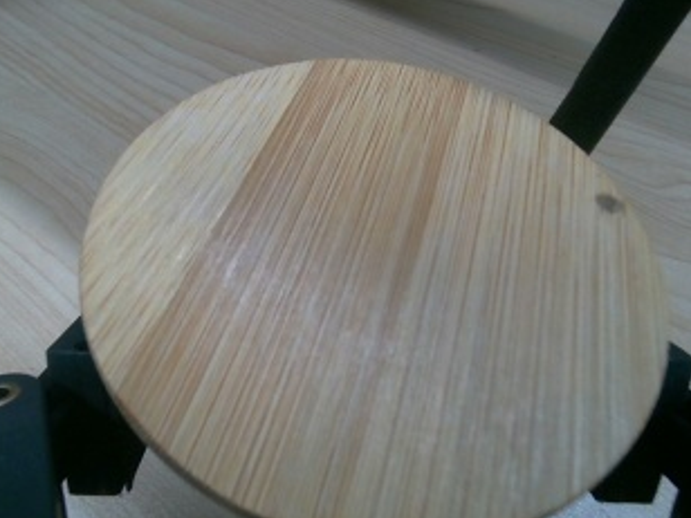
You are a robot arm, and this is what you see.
dist the surface at (189, 21) to the surface at (37, 144): 11.1 cm
dist the surface at (23, 77) to the surface at (680, 153): 30.2 cm
dist the surface at (676, 250) to the surface at (41, 39): 29.9 cm
the surface at (37, 144) depth estimate: 18.8 cm
deeper of the surface at (526, 50) and the surface at (680, 153): the surface at (526, 50)
